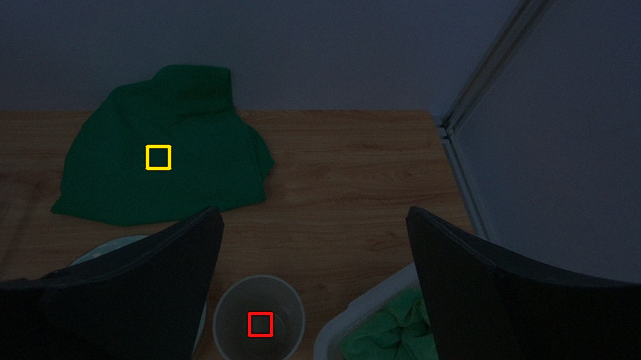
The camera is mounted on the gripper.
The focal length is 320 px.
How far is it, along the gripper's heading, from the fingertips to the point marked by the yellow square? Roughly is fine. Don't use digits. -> Twenty-six centimetres.
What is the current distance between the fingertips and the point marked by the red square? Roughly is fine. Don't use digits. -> Thirty-three centimetres.
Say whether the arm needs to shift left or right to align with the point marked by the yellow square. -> Left.
